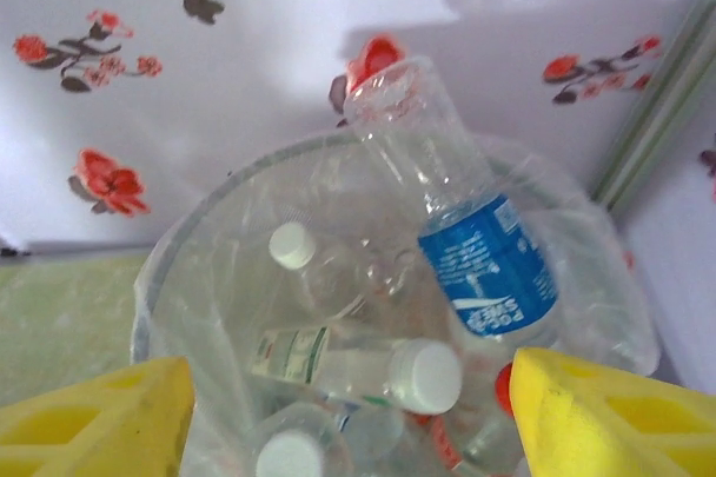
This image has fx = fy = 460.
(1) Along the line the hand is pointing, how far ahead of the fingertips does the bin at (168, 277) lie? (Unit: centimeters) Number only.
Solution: 15.8
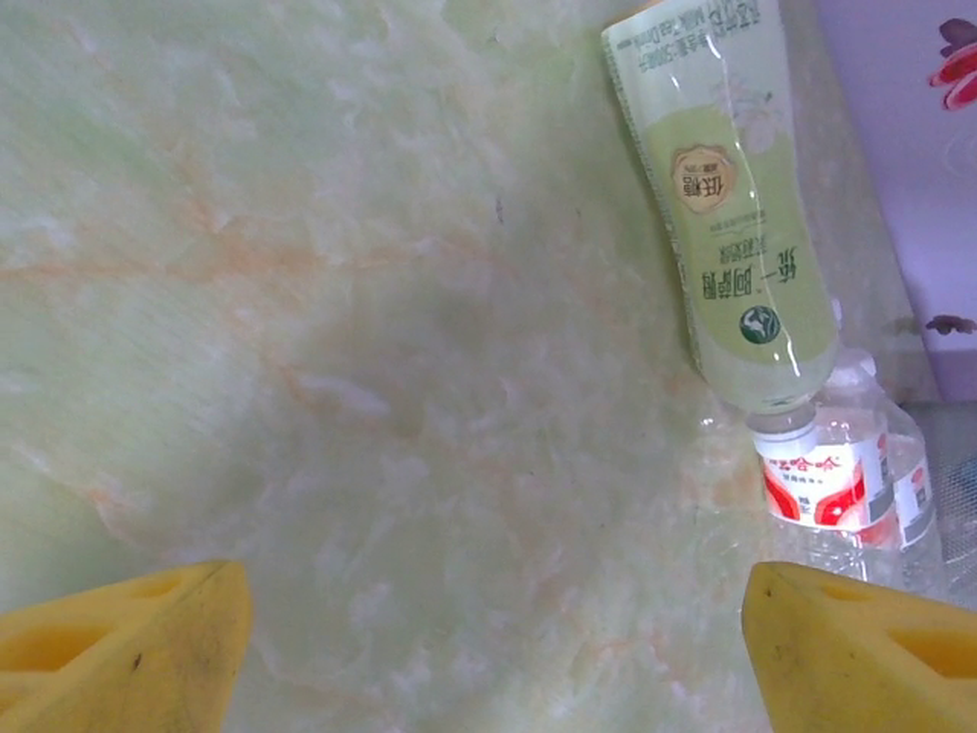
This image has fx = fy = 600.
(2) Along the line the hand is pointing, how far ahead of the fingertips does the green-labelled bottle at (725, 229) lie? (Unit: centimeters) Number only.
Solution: 16.8
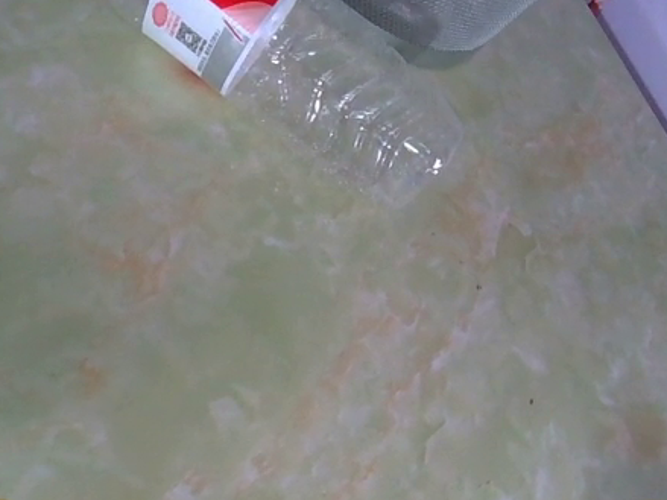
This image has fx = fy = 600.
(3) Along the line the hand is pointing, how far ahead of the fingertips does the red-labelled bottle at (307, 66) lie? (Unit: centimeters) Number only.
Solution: 21.3
